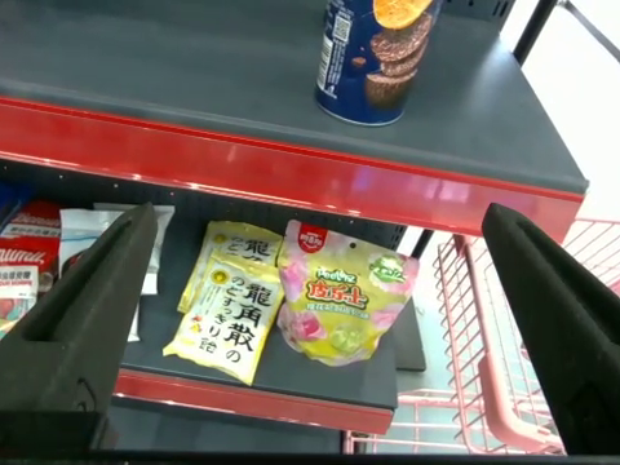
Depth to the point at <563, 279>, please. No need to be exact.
About 10 cm from the camera.
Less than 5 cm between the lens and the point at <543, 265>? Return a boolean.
false
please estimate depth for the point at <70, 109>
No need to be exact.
Looks like 26 cm.
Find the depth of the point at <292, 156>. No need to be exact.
Roughly 27 cm from the viewpoint.
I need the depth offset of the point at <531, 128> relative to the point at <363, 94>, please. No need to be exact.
5 cm farther.
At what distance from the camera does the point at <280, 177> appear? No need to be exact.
28 cm, roughly.
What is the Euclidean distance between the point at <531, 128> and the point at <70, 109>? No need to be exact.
Close to 32 cm.
